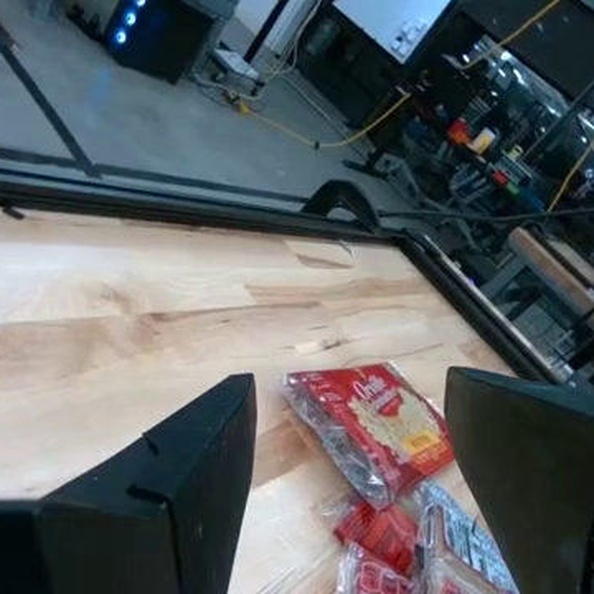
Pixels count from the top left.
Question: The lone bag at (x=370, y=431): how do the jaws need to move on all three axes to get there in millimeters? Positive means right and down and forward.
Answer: [+39, +160, +229]

